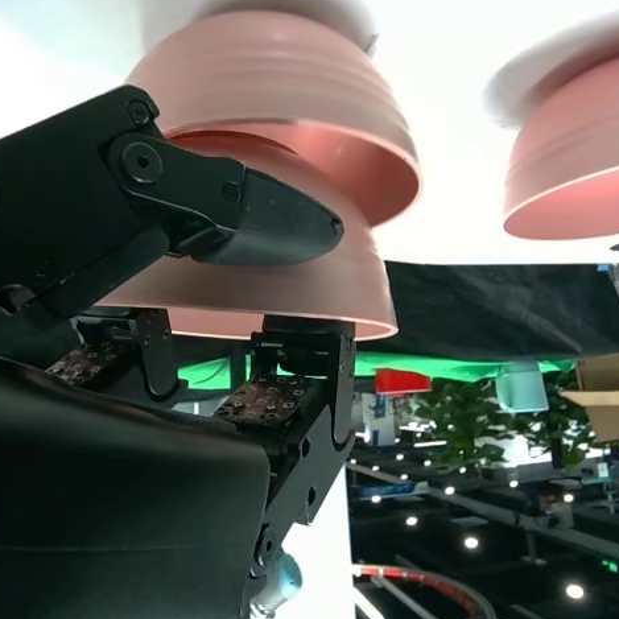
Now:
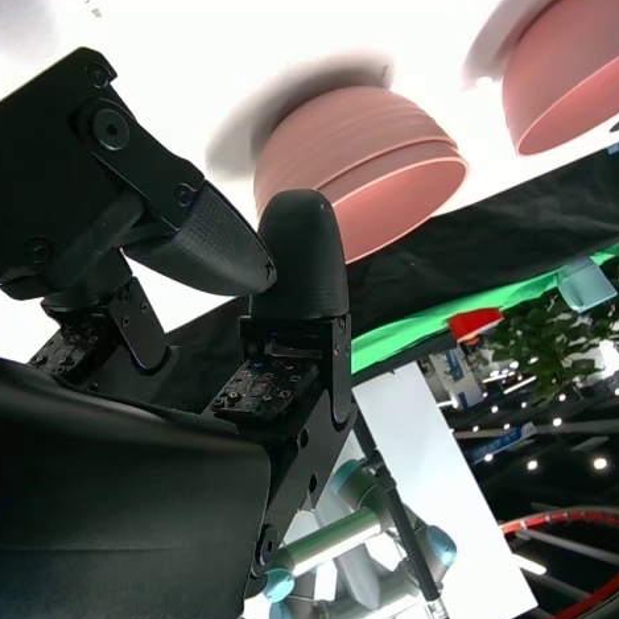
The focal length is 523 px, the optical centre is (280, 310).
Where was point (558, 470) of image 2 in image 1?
[432, 534]
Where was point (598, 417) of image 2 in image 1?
[487, 500]
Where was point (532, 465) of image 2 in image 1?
[411, 521]
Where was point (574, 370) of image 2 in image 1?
[483, 452]
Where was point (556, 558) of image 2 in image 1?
[398, 614]
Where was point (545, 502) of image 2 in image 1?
[409, 558]
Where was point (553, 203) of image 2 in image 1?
[525, 296]
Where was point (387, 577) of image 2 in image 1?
hidden
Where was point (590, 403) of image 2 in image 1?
[485, 484]
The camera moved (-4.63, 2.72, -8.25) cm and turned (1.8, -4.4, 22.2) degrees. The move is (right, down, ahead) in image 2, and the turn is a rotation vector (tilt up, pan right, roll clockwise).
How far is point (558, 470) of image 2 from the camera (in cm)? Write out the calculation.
In image 1: (432, 534)
Lens distortion: small
With the camera's turn undone = (432, 534) rotated by (-1.8, 4.4, -22.2) degrees = (559, 475)
Disparity in y = 475 - 470 = 5 px, too small to triangulate
Estimated depth ≈ 534.6 cm
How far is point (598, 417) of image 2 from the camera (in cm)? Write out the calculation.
In image 1: (487, 500)
Lens distortion: small
With the camera's turn undone = (487, 500) rotated by (-1.8, 4.4, -22.2) degrees = (600, 421)
Disparity in y = 421 - 417 = 4 px, too small to triangulate
Estimated depth ≈ 533.3 cm
